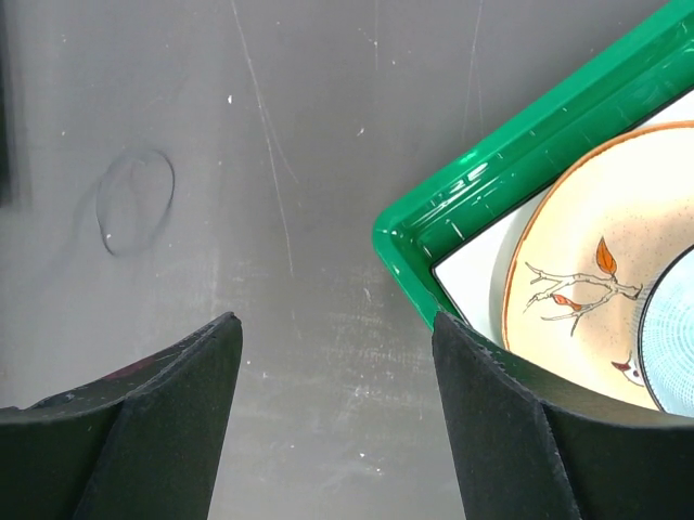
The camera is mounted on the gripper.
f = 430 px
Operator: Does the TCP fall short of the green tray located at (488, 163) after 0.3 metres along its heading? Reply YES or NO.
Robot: NO
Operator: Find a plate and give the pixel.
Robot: (575, 271)
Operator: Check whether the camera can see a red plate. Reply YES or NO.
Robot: NO
